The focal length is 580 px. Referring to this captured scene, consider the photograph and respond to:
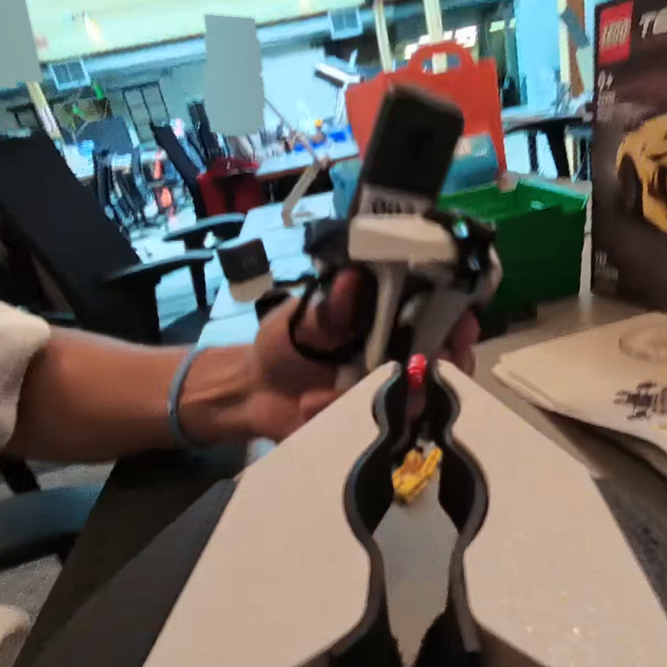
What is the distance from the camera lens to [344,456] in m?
0.099

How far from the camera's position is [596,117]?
0.560m

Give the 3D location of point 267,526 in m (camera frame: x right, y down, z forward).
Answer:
(-0.009, 0.029, 0.085)

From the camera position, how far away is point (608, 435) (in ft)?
1.126

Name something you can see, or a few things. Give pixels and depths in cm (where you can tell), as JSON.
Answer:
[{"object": "small red pin", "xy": [414, 369]}, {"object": "green bin", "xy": [523, 223], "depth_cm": 58.6}]

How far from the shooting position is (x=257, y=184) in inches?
134.04

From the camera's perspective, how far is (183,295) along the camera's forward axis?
3.229 m

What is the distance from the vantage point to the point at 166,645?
68 mm

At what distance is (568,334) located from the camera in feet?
1.751

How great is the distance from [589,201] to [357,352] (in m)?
0.439

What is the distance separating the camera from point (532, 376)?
18.14 inches

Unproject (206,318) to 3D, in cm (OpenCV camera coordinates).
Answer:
(-33.5, -1.9, 172.2)
